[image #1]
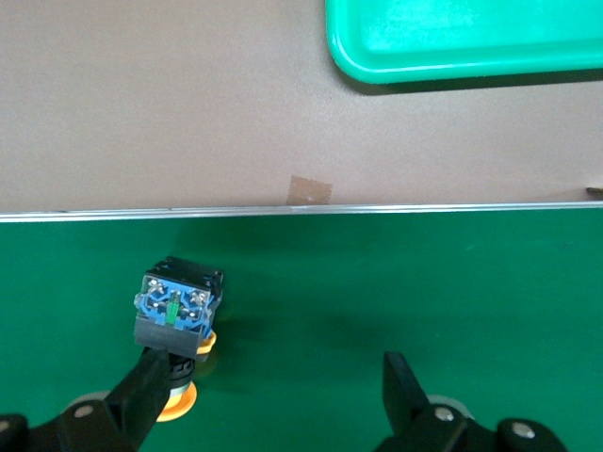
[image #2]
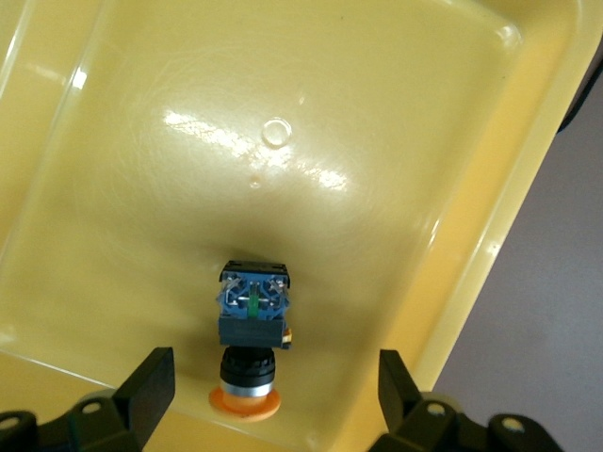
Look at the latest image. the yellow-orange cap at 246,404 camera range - 7.5 in
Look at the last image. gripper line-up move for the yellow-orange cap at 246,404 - left: 0.8 in, down: 1.4 in
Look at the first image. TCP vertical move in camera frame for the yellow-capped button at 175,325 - up
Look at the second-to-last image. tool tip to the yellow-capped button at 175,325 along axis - 0.4 in
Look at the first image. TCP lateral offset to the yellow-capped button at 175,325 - left: 2.0 in
